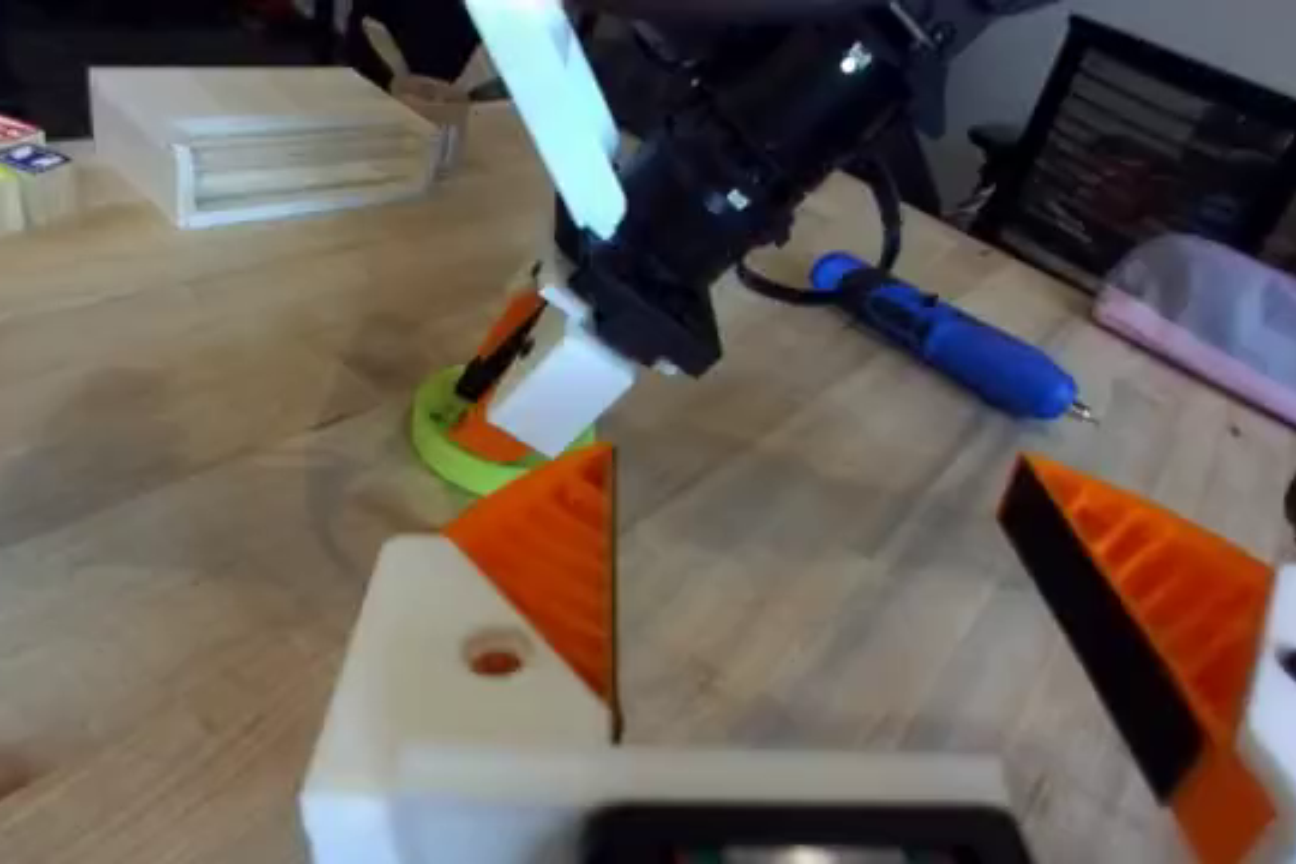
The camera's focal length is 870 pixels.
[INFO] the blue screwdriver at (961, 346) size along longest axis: 9.4 inches
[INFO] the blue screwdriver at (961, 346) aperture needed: 1.7 inches
